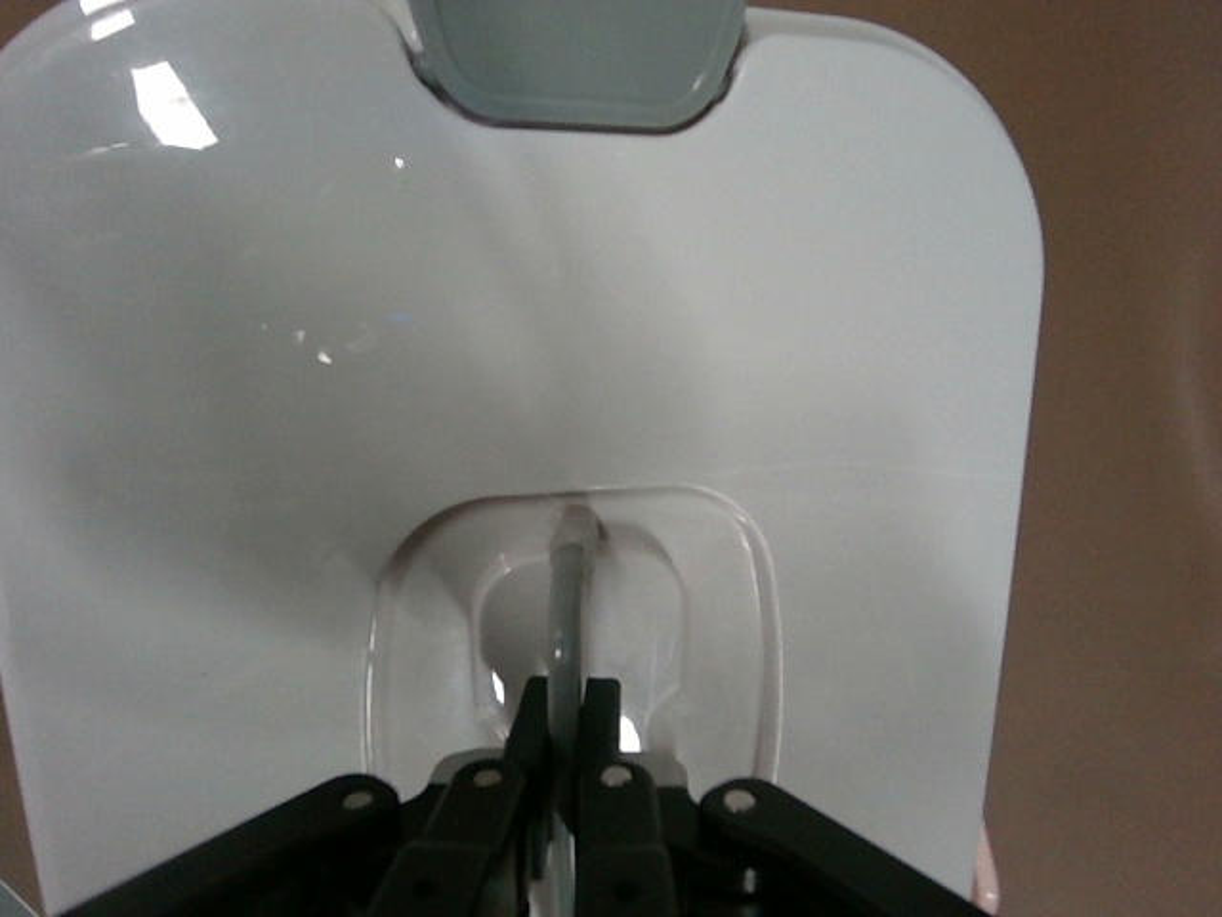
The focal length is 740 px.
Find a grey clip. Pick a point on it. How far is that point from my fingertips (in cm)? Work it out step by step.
Where the fingertips would meet: at (570, 746), depth: about 16.4 cm
Grey clip: at (575, 56), depth: about 17.7 cm
Forward = object depth - fingertip depth = 17.7 - 16.4 = 1.3 cm
Right of the fingertips: about 0.0 cm
Down from the fingertips: about -16.1 cm
Total distance = sqrt(forward^2 + right^2 + down^2) = sqrt(1.3^2 + 0.0^2 + (-16.1)^2) = 16.2 cm
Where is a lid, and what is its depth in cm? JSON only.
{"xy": [764, 344], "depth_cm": 21.6}
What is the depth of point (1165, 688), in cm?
50.5
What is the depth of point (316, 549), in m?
0.21
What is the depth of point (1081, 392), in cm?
44.7
